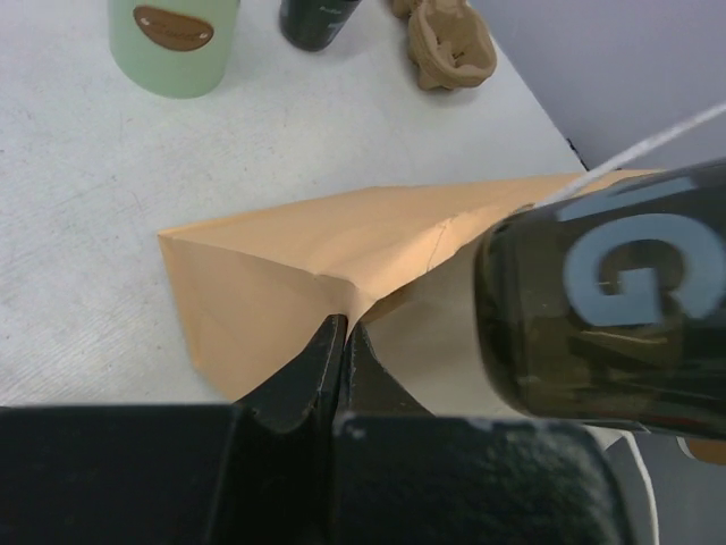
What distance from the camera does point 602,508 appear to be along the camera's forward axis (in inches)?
1.16

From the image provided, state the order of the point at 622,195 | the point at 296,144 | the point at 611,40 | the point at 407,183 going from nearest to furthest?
the point at 622,195 < the point at 296,144 < the point at 407,183 < the point at 611,40

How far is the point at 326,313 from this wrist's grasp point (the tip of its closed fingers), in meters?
0.008

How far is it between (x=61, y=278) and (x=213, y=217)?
13.1 centimetres

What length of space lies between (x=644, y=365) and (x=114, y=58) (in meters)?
0.478

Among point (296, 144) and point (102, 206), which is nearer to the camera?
point (102, 206)

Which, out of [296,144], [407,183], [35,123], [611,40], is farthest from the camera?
[611,40]

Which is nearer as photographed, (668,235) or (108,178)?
(668,235)

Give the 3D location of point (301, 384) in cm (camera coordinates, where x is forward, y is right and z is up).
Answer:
(8.9, -1.2, -2.1)

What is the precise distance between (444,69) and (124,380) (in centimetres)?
45.5

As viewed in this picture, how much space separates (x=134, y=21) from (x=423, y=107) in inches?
13.26

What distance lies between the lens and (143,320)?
364 millimetres

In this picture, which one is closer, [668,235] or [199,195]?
[668,235]

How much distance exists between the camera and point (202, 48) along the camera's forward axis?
1.218 ft

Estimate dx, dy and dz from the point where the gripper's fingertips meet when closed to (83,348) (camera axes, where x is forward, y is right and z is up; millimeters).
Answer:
(191, -209, -37)

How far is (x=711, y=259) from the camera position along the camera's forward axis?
3.55 inches

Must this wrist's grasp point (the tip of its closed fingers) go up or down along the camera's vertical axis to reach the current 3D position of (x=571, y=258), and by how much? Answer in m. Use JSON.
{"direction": "up", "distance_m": 0.022}

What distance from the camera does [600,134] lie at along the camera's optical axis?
0.686m

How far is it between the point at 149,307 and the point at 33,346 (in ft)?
0.273

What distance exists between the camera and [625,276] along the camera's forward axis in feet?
0.328

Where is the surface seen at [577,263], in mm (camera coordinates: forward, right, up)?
(106, 52, 3)

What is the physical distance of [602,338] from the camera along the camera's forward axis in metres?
0.103

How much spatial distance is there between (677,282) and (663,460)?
651 mm

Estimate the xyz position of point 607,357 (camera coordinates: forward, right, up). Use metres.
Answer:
(0.104, 0.058, -0.019)

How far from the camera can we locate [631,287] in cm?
9.9

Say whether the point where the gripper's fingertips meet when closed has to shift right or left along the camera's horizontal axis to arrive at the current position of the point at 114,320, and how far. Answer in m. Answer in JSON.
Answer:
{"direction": "left", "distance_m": 0.192}

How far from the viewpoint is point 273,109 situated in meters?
0.467
